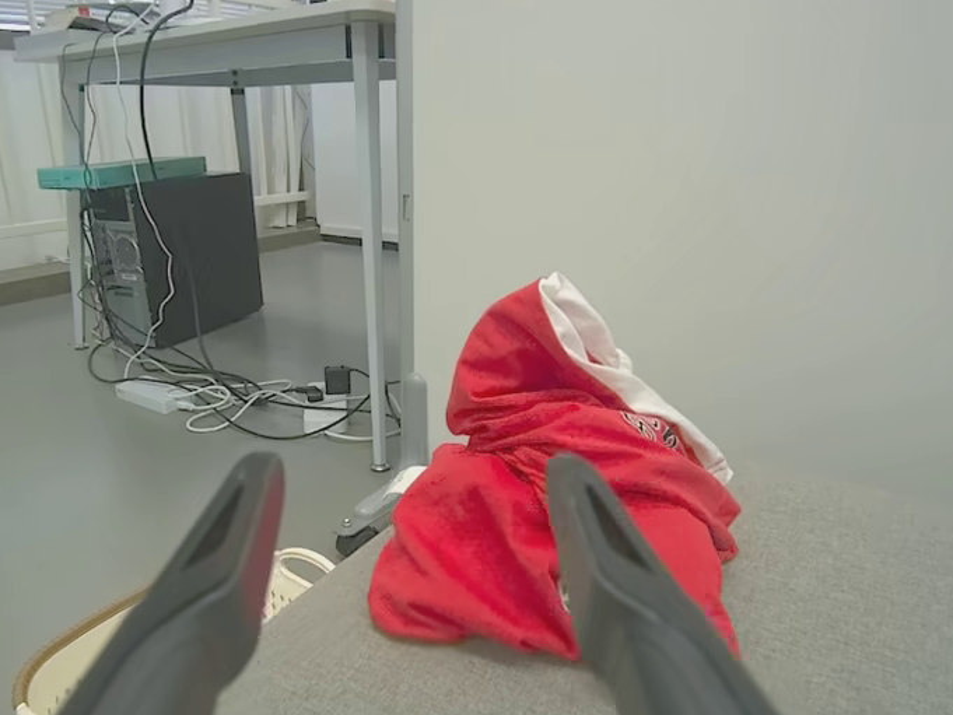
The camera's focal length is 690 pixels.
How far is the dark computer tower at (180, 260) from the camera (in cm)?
213.0
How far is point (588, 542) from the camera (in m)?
0.084
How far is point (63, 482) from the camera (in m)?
1.306
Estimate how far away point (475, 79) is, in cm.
85.3
